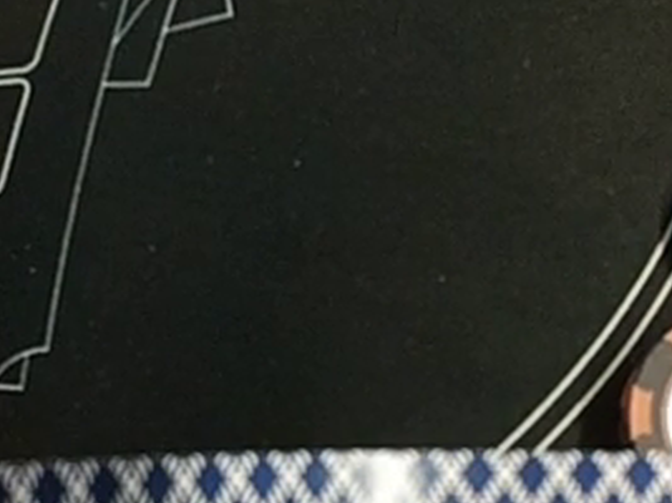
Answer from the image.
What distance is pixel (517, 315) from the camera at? ~16.0 centimeters
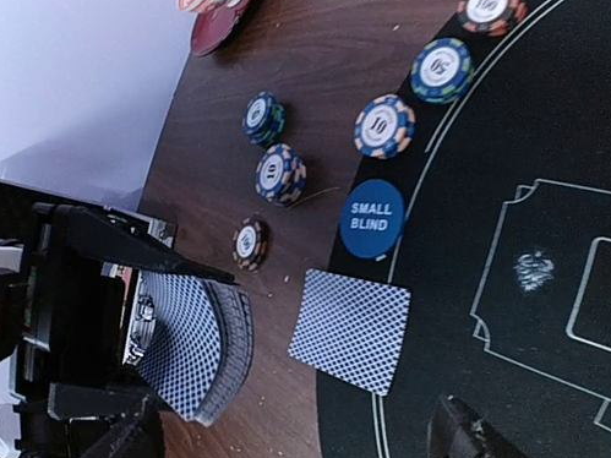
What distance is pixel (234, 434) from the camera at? ~31.4 centimeters
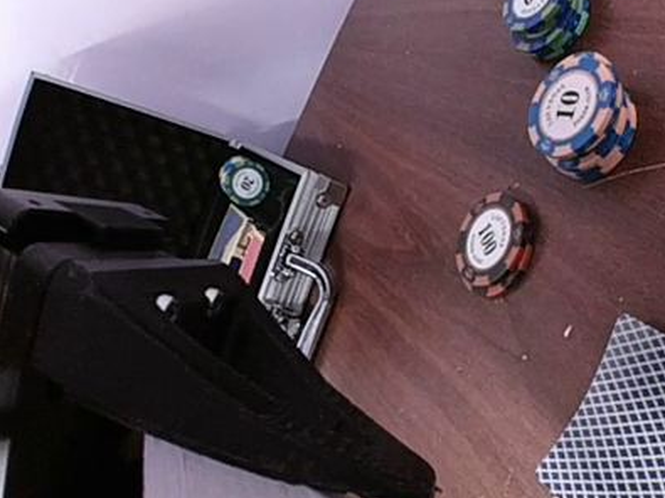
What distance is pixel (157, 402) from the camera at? ~9.1 centimeters
